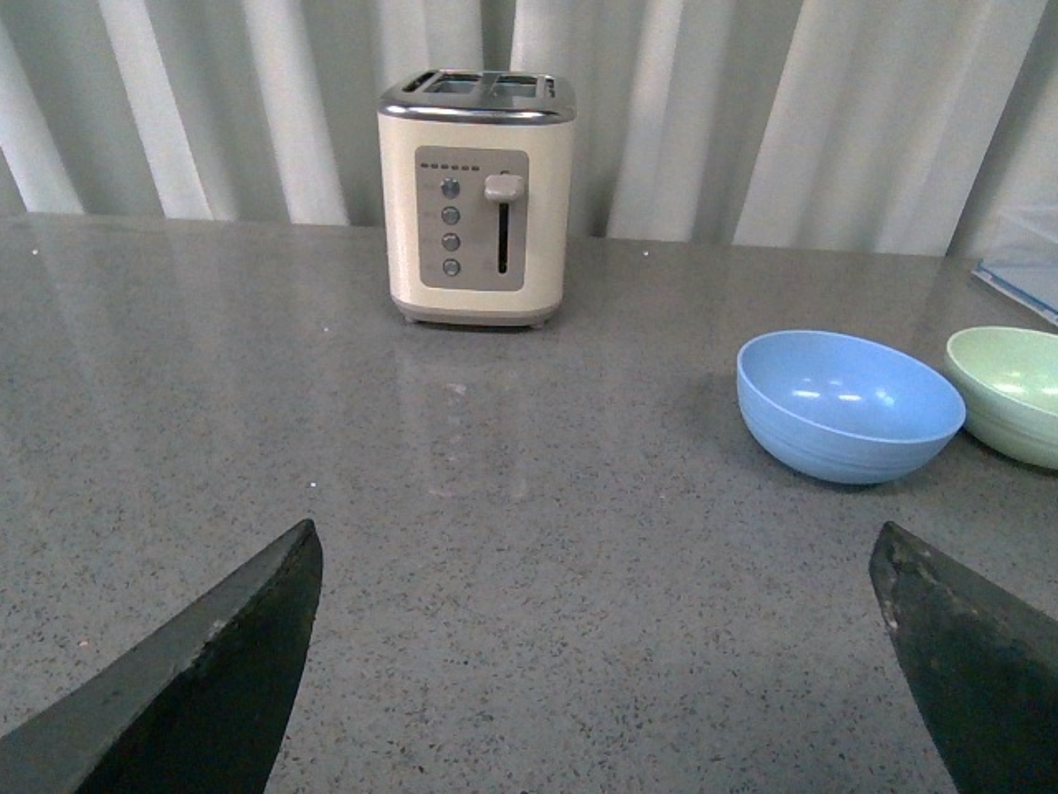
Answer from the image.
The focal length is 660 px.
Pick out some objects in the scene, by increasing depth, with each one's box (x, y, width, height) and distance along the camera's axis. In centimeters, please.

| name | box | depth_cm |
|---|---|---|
| blue bowl | [737, 331, 228, 154] | 45.5 |
| cream toaster | [379, 69, 196, 257] | 48.1 |
| light green bowl | [946, 326, 112, 144] | 48.6 |
| clear plastic container | [974, 207, 84, 119] | 69.3 |

